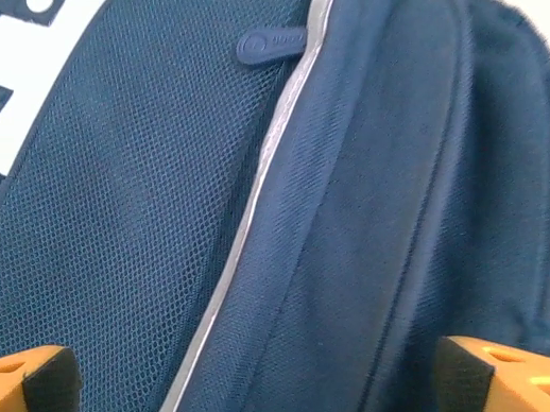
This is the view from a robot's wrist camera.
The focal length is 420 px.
Relative to the camera, the spot at (x=215, y=142) sits at a depth of 0.14 meters.
The camera is separated from the spot at (x=181, y=223) by 0.13 meters.
For the spot at (x=26, y=71) versus the spot at (x=3, y=244), closer to the camera is the spot at (x=3, y=244).
Between the spot at (x=243, y=189) and the spot at (x=499, y=370), the nearer to the camera turns out to be the spot at (x=499, y=370).
The spot at (x=137, y=126) appears at a camera distance of 0.14 meters.
The direct distance between the spot at (x=499, y=370) and the spot at (x=3, y=244) works out to 0.15 meters.
The estimated distance from the spot at (x=181, y=223) to the spot at (x=243, y=189) is 0.02 meters.
Straight-line distance, the spot at (x=215, y=142) to the spot at (x=26, y=71): 0.11 meters.
